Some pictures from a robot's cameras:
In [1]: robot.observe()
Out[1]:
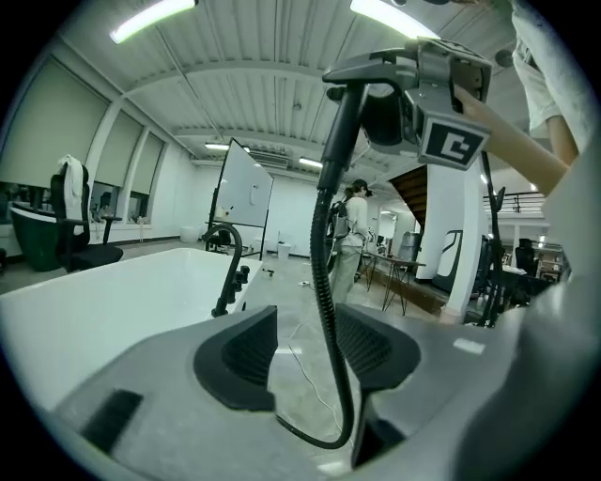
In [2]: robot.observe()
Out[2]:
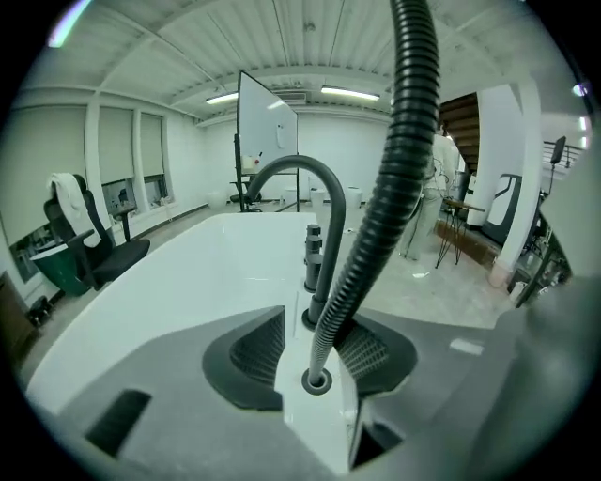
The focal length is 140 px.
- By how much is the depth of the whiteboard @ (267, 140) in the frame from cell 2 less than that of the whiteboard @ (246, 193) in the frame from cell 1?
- 50 centimeters
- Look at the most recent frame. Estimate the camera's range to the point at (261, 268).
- ~98 centimeters
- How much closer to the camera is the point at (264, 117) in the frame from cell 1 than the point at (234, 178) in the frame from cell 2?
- 160 centimeters
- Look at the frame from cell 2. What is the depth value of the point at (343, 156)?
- ~362 centimeters
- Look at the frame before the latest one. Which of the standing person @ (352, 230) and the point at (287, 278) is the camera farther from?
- the point at (287, 278)
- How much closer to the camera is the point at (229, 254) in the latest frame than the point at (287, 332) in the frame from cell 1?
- 16 centimeters
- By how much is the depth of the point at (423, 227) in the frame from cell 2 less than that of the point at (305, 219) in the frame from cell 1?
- 331 centimeters
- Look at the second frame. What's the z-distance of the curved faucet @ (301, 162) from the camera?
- ~23 centimeters
